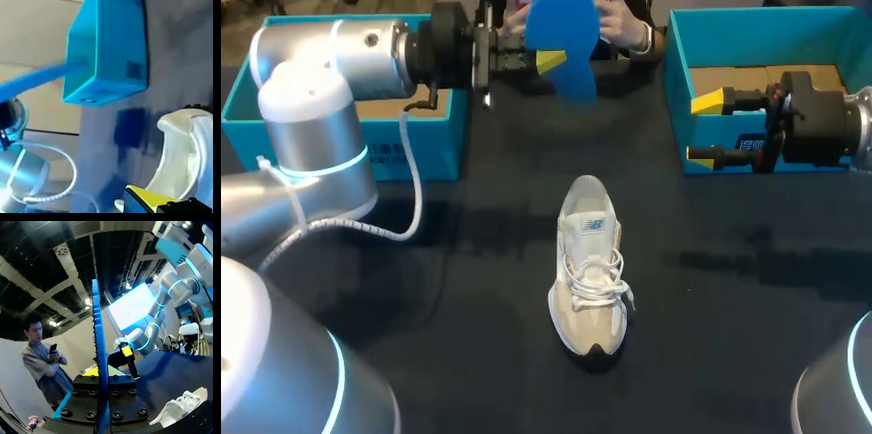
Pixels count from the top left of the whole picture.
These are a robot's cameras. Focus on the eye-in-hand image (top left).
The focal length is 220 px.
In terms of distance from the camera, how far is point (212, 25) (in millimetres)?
349

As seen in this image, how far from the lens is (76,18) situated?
2.499 ft

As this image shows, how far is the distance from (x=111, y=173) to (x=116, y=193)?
0.07 meters

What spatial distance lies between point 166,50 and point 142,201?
436 mm

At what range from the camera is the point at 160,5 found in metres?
0.51

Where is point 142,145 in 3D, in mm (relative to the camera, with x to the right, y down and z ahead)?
(91, 94, 539)

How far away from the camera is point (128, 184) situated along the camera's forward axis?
0.56 meters

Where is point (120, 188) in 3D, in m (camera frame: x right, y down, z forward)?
(0.048, 0.231, 0.605)

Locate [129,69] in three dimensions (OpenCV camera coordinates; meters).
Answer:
(0.058, -0.088, 0.531)

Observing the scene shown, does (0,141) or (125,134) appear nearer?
(0,141)

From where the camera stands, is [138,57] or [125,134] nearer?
[138,57]

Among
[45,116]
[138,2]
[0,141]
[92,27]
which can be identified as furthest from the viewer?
[45,116]

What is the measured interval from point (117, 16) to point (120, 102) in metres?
0.26

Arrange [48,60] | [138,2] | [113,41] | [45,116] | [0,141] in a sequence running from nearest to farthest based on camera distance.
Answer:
[0,141]
[113,41]
[138,2]
[45,116]
[48,60]

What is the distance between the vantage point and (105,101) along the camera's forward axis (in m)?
0.75

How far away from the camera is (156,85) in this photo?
20.17 inches

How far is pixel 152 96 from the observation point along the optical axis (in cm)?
52.4

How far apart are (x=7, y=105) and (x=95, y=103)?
1.545ft

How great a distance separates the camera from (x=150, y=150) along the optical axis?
0.50 metres

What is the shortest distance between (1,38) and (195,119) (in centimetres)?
222.6

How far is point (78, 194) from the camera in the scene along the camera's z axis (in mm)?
938

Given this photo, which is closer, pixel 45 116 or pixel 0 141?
pixel 0 141

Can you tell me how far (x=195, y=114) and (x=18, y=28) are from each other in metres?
2.22
